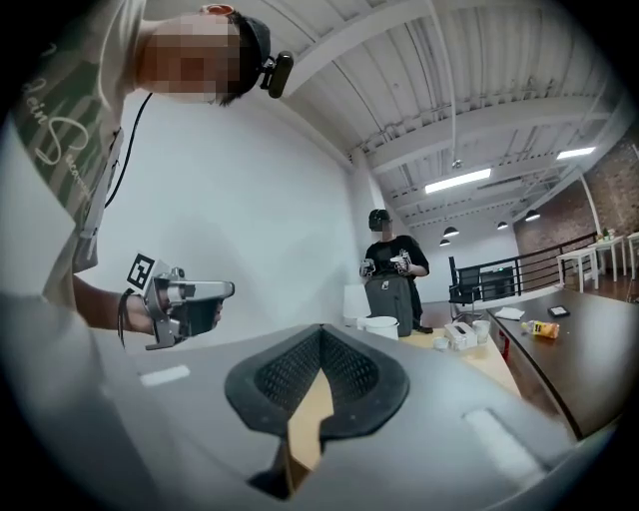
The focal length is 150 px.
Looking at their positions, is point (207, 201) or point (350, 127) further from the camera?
point (350, 127)

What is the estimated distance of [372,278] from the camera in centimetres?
104.4

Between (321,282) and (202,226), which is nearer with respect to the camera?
(202,226)

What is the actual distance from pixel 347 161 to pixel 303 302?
5.843 ft

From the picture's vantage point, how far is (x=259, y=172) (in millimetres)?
837

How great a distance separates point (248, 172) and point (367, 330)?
1.035 metres

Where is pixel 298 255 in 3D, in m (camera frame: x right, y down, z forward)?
(-0.148, 0.022, 0.963)

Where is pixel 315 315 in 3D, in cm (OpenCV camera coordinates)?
(-4.1, 42.7, 97.2)

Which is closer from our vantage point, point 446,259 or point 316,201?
point 316,201

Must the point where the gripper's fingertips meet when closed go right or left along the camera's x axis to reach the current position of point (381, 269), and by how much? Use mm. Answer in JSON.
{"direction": "right", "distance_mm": 464}

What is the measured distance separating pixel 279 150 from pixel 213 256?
92.7 cm

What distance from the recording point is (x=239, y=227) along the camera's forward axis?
690mm

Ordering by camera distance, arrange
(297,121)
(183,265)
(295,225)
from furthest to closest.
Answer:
(297,121), (295,225), (183,265)

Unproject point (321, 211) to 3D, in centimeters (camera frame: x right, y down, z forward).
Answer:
(0.8, -36.0, 127.7)

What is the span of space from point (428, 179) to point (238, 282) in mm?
3968

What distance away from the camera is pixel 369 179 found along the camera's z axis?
1.855m

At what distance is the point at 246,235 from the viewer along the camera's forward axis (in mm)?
714

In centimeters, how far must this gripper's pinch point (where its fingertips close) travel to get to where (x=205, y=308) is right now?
20.2

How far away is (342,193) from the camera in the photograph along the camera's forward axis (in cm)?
168.6

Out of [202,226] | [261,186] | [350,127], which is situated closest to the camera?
[202,226]

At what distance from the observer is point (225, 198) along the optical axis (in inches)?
25.59

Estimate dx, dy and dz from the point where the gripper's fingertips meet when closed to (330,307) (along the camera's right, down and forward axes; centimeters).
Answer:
(8.3, 37.2, 101.0)

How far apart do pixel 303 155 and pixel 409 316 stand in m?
1.541

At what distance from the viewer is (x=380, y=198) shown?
2113 millimetres

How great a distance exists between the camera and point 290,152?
110.3 centimetres

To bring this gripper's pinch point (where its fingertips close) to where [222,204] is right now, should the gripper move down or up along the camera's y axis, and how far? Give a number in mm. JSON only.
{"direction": "up", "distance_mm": 288}

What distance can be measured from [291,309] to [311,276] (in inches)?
10.58
